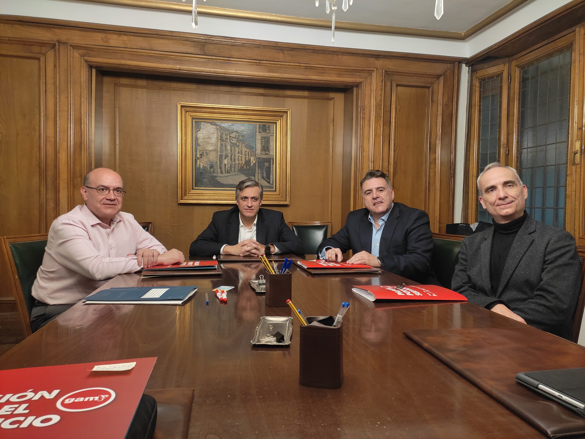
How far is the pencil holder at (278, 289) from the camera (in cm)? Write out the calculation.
Endpoints: (278, 273), (278, 306)
Real size ≈ 10.2 cm
Apparent size = 306 - 273 = 33 px
Focal length ≈ 440 px
Distance = focal length · real size / apparent size = 440 · 10.2 / 33 = 136.0 cm
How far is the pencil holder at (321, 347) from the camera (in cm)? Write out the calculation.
Endpoints: (321, 316), (320, 387)
Real size ≈ 12.6 cm
Apparent size = √((321 - 320)² + (387 - 316)²) = 71 px
Distance = focal length · real size / apparent size = 440 · 12.6 / 71 = 78.1 cm
